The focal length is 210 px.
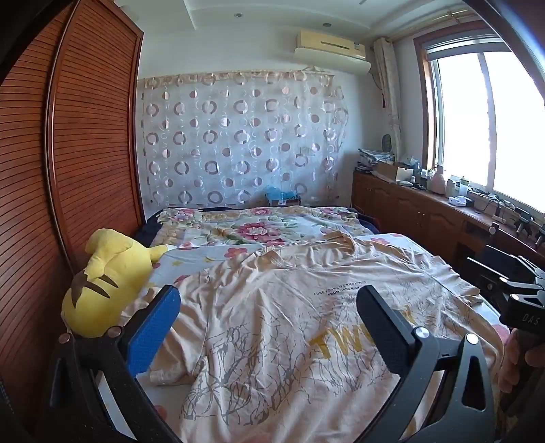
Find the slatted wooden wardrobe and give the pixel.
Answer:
[68, 153]

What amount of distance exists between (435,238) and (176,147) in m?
2.391

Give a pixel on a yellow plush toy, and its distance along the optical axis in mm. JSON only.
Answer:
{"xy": [106, 283], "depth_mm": 426}

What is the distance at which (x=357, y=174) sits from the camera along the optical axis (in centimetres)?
211.4

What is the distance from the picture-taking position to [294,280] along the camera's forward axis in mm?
365

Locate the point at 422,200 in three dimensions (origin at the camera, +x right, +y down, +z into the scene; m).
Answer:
(1.160, -0.212, 1.245)

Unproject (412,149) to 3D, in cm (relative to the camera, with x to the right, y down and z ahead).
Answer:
(146.2, -80.1, 163.4)

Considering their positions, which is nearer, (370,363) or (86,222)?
(370,363)

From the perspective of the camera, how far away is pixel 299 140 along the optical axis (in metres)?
2.009

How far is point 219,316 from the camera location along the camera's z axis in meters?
0.281

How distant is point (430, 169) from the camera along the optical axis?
144.6cm

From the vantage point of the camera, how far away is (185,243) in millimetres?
1009

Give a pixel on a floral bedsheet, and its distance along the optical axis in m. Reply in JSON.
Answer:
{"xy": [255, 228], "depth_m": 1.232}

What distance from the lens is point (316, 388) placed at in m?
0.167

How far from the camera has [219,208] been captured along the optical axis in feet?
5.323

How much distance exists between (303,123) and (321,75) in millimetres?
616

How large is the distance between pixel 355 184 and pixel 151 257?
2.181 meters

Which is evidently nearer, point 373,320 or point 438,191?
point 373,320

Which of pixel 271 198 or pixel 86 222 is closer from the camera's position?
pixel 86 222

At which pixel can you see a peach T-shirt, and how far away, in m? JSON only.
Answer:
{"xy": [290, 307], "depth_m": 0.302}

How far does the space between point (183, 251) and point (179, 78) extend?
2062 mm
